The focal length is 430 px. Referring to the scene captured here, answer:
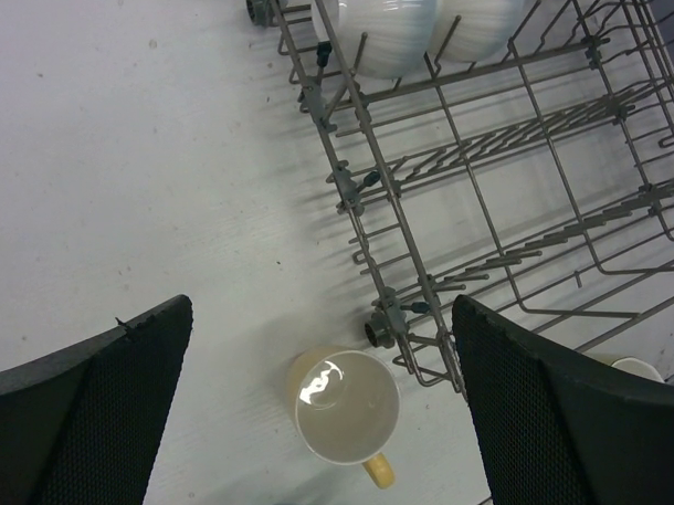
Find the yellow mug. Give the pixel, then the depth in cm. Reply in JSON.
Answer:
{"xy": [344, 408], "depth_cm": 38.4}

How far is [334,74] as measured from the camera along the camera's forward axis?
1.337 feet

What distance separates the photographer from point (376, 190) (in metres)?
0.399

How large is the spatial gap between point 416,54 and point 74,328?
0.355m

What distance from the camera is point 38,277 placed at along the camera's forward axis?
35.0 centimetres

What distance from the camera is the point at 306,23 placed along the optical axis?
1.396 feet

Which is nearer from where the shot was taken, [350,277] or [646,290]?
[350,277]

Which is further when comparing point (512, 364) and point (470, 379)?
point (470, 379)

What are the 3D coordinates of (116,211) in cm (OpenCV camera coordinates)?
(-19.0, -3.5, 37.1)

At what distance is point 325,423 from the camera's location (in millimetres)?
372

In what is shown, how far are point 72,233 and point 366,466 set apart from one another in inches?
11.97

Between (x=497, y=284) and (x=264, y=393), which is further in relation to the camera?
(x=497, y=284)

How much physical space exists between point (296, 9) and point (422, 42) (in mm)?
135

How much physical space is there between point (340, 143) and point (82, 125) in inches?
9.10

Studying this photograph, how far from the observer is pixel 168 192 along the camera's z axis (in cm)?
38.4

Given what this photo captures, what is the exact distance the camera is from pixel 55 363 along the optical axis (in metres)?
0.090

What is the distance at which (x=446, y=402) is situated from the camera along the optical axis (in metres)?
0.436

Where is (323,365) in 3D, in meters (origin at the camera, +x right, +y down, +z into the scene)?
(-0.013, 0.105, 0.399)
